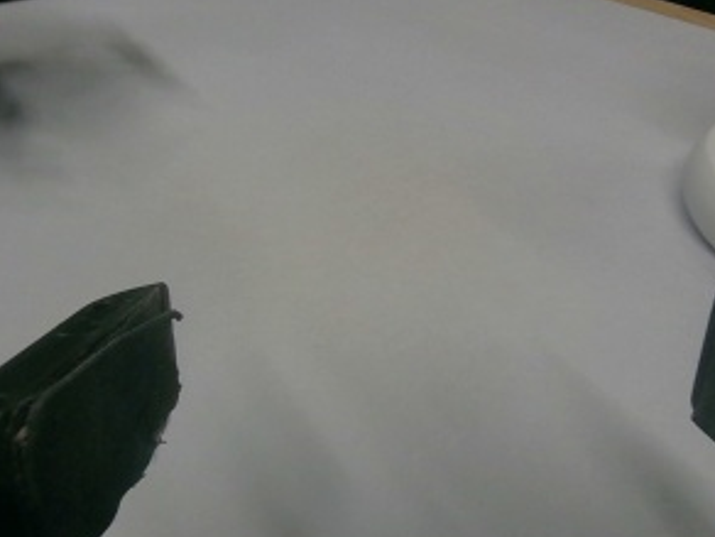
(1) Along the viewing direction, how far away is point (160, 133)? Use a full sentence.
Solution: Point (160, 133) sits 0.295 m from the camera.
(2) If I drew a straight line from point (601, 415) to point (321, 445), how long would it be? Use a full sentence.
Solution: Measured in 3D, the distance from point (601, 415) to point (321, 445) is 0.085 m.
(3) What's the z-distance of point (552, 327) from the camera? Use a full sentence.
Solution: The camera is separated from point (552, 327) by 0.185 m.
(4) the depth at point (206, 369)? Use a full sentence.
Solution: The range from the camera to point (206, 369) is 0.179 m.
